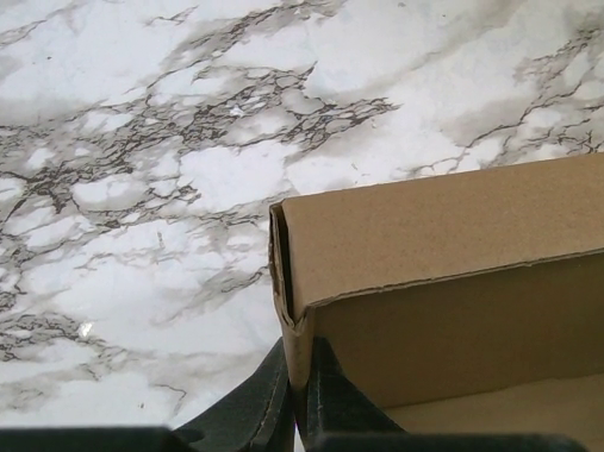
the box near (524, 297) horizontal side vs hand ... right
fingers to the box near (524, 297) forward along the approach axis (centimeters) ... 2.1
